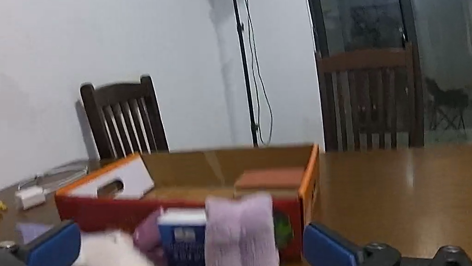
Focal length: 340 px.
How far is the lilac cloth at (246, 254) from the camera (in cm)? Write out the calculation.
Real span ≈ 5.5 cm
Opposite edges: (205, 256), (278, 254)
Span in pixels = sqrt((278 - 205)^2 + (256 - 254)^2) = 73 px
Depth = focal length * real span / span in pixels = 340 * 5.5 / 73 = 25.6 cm
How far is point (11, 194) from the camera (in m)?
0.747
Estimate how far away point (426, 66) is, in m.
1.659
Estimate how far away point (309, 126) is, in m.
1.974
